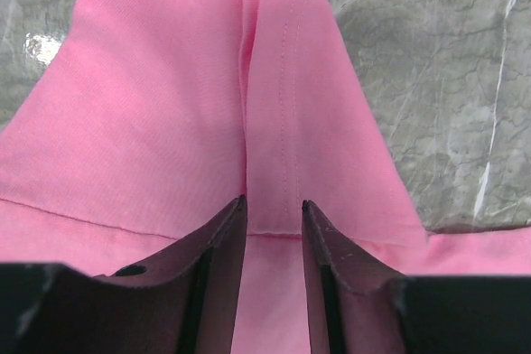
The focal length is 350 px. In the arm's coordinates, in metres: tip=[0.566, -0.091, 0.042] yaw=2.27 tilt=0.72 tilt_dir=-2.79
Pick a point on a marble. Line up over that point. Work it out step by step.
Marble: at (461, 35)
Going straight down, the gripper lands at: (267, 198)
Error right in the picture ≈ 0.101 m
Error up in the picture ≈ 0.077 m
Picture right, in the arm's axes = (cos(yaw), sin(yaw)) = (cos(2.27), sin(2.27)) = (-0.644, 0.765)
Picture up, in the arm's axes = (-sin(yaw), cos(yaw)) = (-0.765, -0.644)
Move = error right × picture right + error up × picture up = 0.101 × (-0.644, 0.765) + 0.077 × (-0.765, -0.644) = (-0.124, 0.028) m
Goal = tip + move = (0.566, -0.091) + (-0.124, 0.028) = (0.442, -0.063) m
Distance to move = √((-0.124)² + 0.028²) = 0.127 m
Lined up before moving (within 0.02 m)? 0.127 ≥ 0.02, so no
